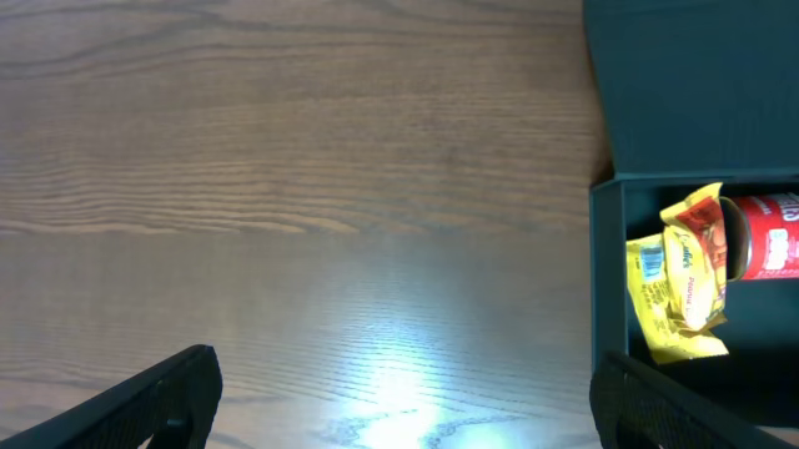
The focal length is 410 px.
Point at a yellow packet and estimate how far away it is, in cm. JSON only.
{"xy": [694, 238], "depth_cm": 30.2}
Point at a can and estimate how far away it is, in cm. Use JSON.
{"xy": [762, 216], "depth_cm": 29.1}
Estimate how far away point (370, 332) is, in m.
0.424
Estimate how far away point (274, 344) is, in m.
0.446
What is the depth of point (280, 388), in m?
0.444
